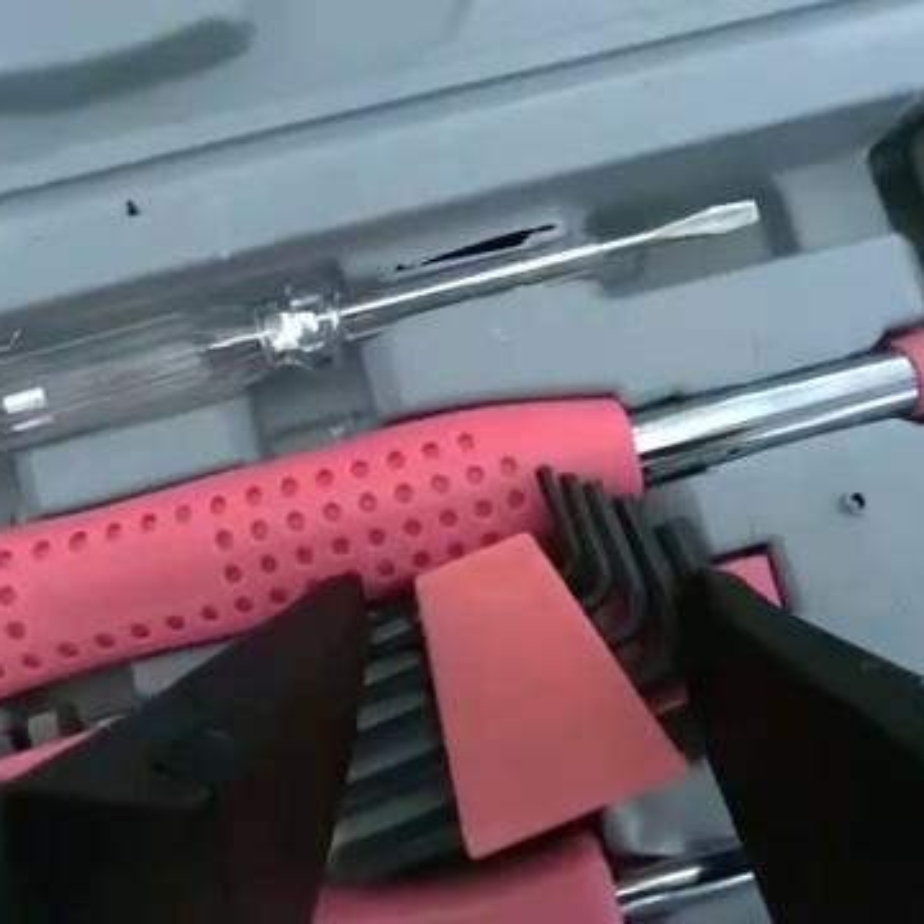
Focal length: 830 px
With the pink hammer handle at (234, 555) and the pink hex-key holder at (532, 673) compared, the object at the smaller distance from the fingertips is the pink hex-key holder.
The way the screwdriver at (283, 324) must go, vertically in the frame, to land at the pink hex-key holder at (532, 673) is down.
Horizontally in the image, the screwdriver at (283, 324) is, relative to the pink hex-key holder at (532, 673), to the left.
